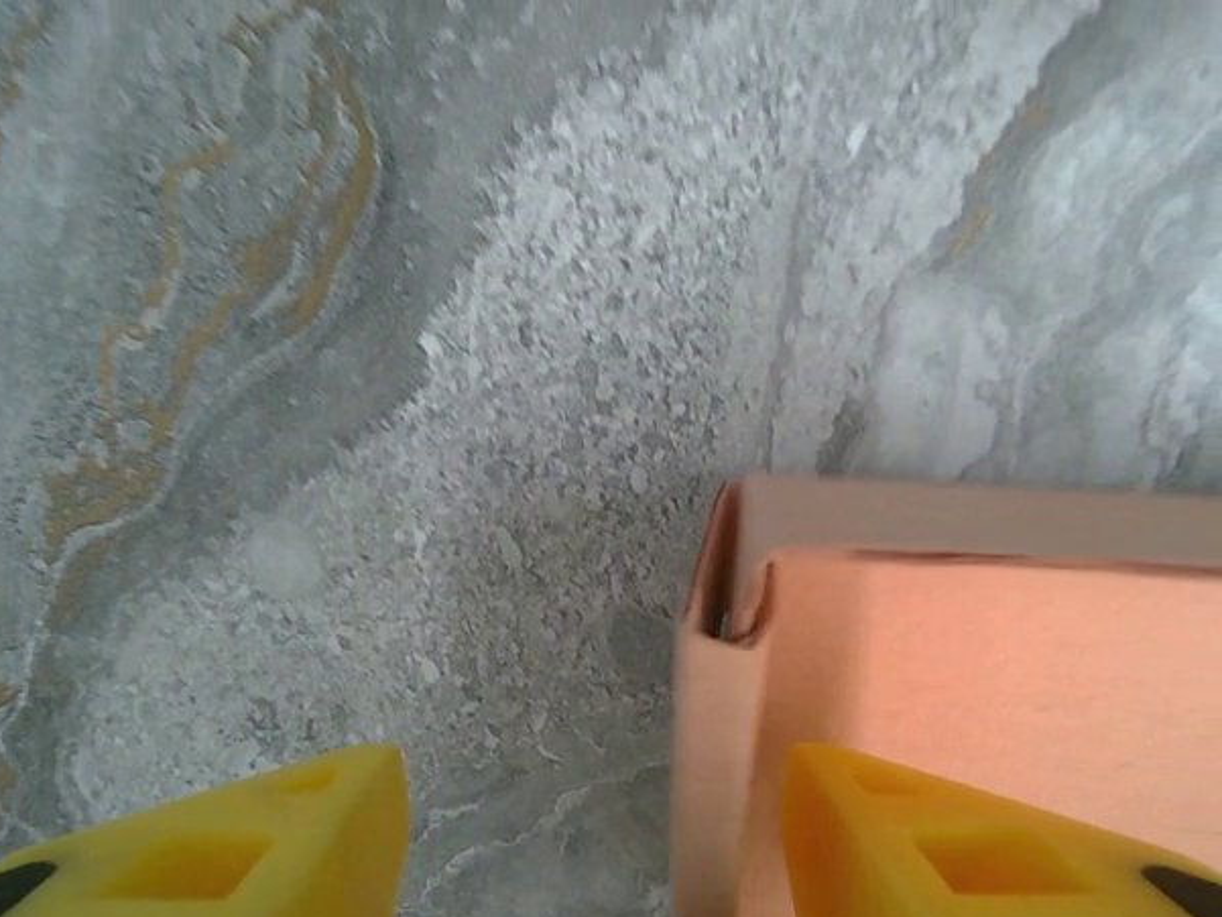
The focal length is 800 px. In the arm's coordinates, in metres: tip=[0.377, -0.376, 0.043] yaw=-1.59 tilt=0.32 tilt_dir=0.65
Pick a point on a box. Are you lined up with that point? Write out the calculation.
Box: pixel (1015, 641)
Where the gripper would land: (622, 707)
Offset right in the image ≈ 0.050 m
Offset up in the image ≈ 0.015 m
Image right, in the arm's axes = (cos(yaw), sin(yaw)) = (cos(-1.59), sin(-1.59)) = (-0.019, -1.000)
Image up, in the arm's axes = (-sin(yaw), cos(yaw)) = (1.000, -0.019)
Move = offset right × image right + offset up × image up = 0.050 × (-0.019, -1.000) + 0.015 × (1.000, -0.019) = (0.014, -0.050) m
Goal = tip + move = (0.377, -0.376) + (0.014, -0.050) = (0.391, -0.426) m
Distance to move = √(0.014² + (-0.050)²) = 0.052 m
Lined up (within 0.02 m)? 0.052 ≥ 0.02, so no
